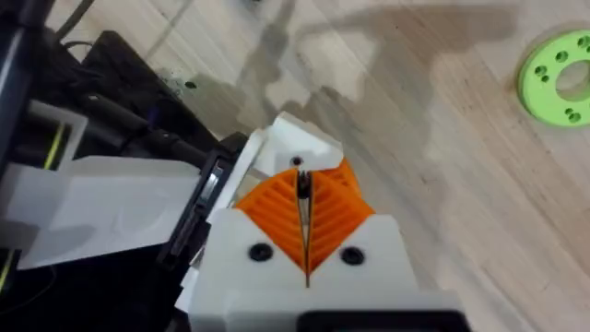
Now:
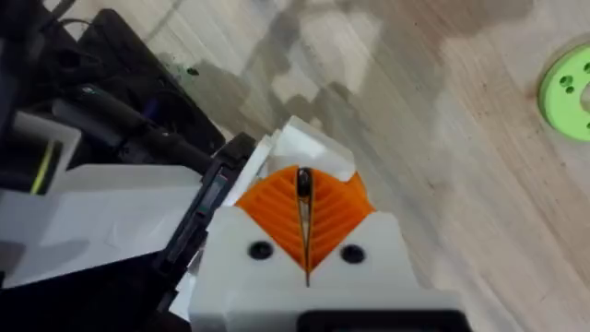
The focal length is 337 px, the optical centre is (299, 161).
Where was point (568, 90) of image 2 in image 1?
[543, 79]
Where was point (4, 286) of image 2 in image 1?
[18, 267]
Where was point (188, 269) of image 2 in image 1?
[191, 266]
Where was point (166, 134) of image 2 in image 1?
[166, 135]
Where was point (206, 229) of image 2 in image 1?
[207, 220]
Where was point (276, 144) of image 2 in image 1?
[267, 138]
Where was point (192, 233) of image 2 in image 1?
[193, 227]
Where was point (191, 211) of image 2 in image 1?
[191, 204]
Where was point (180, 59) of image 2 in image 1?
[178, 74]
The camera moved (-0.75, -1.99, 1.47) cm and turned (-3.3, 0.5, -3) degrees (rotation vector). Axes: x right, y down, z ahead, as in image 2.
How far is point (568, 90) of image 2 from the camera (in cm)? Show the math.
In image 1: (543, 79)
Lens distortion: small
Without the rotation = (543, 79) rotated by (3.3, -0.5, 3) degrees = (547, 72)
Parallax in x = 547 − 568 = -21 px
Pixels from centre = 547 − 299 = 248 px
Depth = (focal length × move right − pixels from centre × move ahead) ÷ parallax = (337 × (-0.75) − 248 × 1.47) ÷ (-21) = (-252.75 − 364.56) ÷ (-21) = -617.31 ÷ (-21) = 29.4 cm
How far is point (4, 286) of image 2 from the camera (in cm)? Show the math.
In image 1: (18, 267)
Lens distortion: small
Without the rotation = (18, 267) rotated by (3.3, -0.5, 3) degrees = (13, 232)
Parallax in y = 232 − 286 = -54 px
Pixels from centre = 232 − 161 = 71 px
Depth = (focal length × move down − pixels from centre × move ahead) ÷ parallax = (337 × (-1.99) − 71 × 1.47) ÷ (-54) = (-670.63 − 104.37) ÷ (-54) = -775 ÷ (-54) = 14.4 cm
